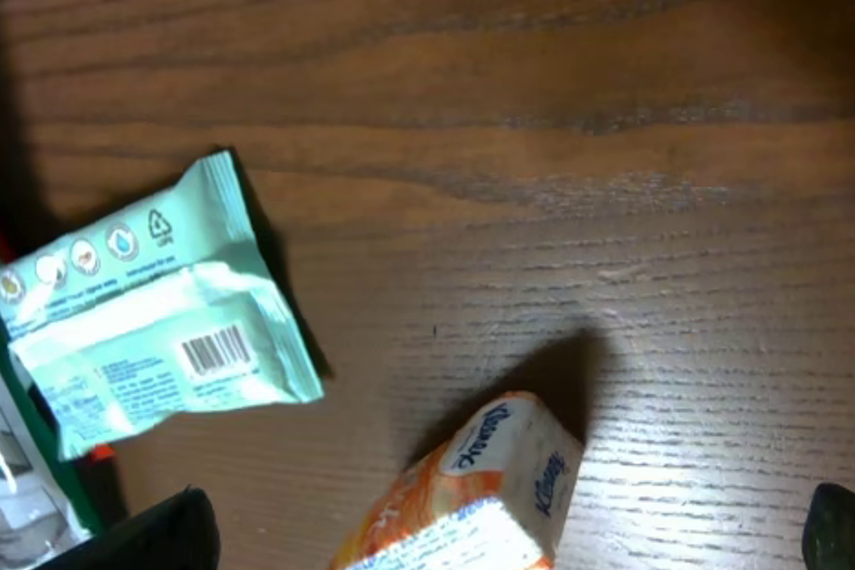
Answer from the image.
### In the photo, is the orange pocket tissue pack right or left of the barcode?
Right

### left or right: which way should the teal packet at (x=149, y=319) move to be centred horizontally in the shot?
Right

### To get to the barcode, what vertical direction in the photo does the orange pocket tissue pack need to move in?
Up

